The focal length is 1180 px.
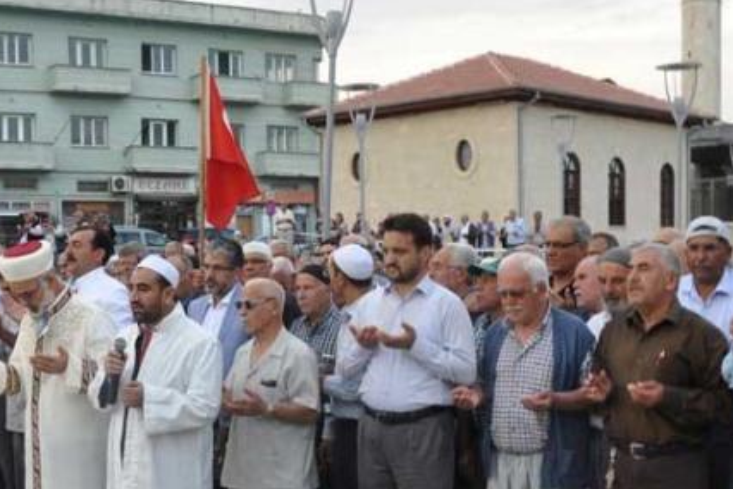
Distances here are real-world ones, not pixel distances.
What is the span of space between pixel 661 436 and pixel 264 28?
45993 mm

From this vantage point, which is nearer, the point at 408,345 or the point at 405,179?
the point at 408,345

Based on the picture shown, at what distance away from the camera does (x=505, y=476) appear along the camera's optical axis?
544cm

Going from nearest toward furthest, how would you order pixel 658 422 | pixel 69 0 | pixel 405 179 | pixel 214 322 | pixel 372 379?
pixel 658 422, pixel 372 379, pixel 214 322, pixel 405 179, pixel 69 0

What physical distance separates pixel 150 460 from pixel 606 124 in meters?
34.3

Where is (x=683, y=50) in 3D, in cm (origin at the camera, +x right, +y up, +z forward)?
(1305, 793, 5070)

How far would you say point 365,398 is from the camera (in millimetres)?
5661

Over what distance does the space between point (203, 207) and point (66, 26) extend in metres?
37.1

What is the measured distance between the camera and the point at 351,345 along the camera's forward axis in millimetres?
5801

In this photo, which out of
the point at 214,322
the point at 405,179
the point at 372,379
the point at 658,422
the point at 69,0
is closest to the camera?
the point at 658,422

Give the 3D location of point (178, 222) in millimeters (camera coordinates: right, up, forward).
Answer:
(-7387, 853, 46182)

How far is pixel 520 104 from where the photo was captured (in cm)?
3438

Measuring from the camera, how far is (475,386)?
5558 millimetres

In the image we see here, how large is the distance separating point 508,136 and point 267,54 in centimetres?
1817

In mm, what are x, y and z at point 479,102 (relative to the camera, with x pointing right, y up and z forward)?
(3231, 4077, 34943)

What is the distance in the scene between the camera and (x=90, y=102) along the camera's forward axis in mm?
45440

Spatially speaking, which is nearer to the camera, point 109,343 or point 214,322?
point 109,343

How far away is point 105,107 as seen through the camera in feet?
150

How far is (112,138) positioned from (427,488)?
1663 inches

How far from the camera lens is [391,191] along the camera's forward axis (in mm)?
37651

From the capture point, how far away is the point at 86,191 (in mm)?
45094

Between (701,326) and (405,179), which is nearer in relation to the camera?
(701,326)

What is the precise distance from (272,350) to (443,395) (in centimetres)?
88
